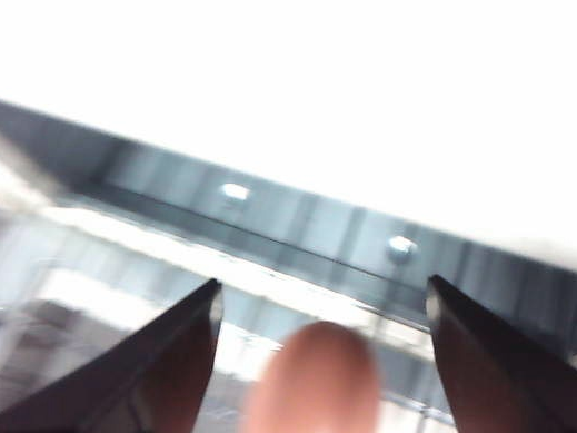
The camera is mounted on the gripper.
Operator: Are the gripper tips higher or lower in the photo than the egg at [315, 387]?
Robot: higher
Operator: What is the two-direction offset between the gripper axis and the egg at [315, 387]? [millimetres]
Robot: left: 4, down: 49
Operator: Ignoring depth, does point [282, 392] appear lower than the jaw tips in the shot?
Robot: yes
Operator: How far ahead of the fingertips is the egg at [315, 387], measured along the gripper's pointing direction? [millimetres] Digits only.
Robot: 20
